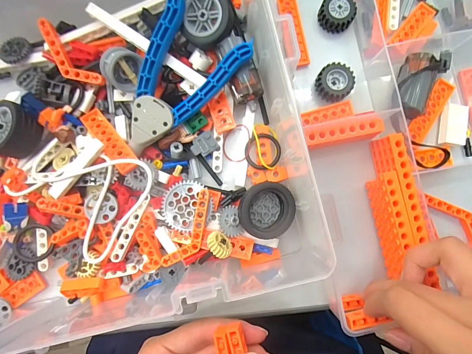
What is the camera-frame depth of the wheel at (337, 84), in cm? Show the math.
Opposite edges: (314, 82), (355, 82)
True size across the line of sight ≈ 3.5 cm
Size in pixels = 355 - 314 = 41 px
Focal length ≈ 290 px
Distance = focal length · true size / size in pixels = 290 · 3.5 / 41 = 24.8 cm
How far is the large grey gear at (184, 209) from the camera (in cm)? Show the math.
Opposite edges: (188, 180), (174, 229)
True size across the line of sight ≈ 4.0 cm
Size in pixels = √((188 - 174)² + (229 - 180)²) = 51 px
Distance = focal length · true size / size in pixels = 290 · 4.0 / 51 = 22.7 cm
